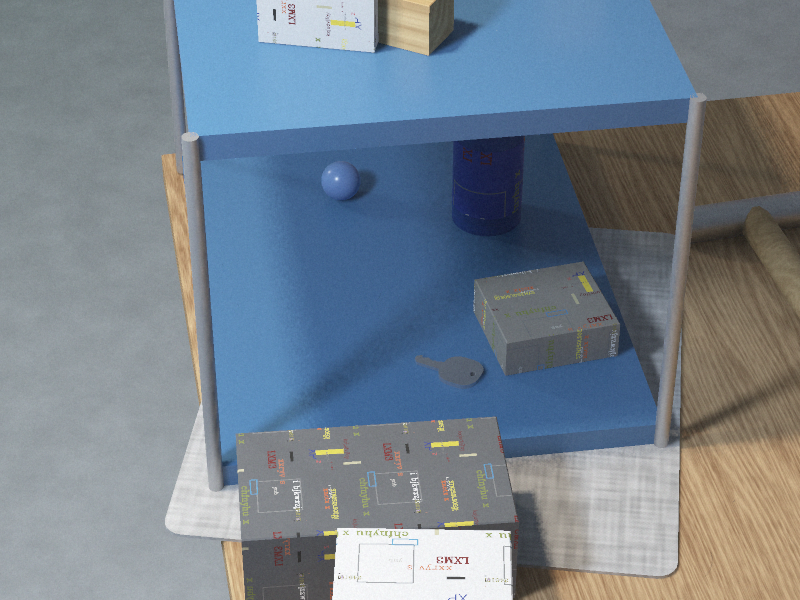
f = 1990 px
Which lies at a shorter distance from the camera: the ball or the box at (362, 492)? -> box
Looking at this photo, what's the depth of the key? (Unit: m) Roughly is fine. Just the number. -> 1.3
0.06 m wide hole, the ball pass or not -> Yes
Say how far the box at (362, 492) is from the key at (455, 370). (Unit: m) Roughly is fine. Just the number. -> 0.2
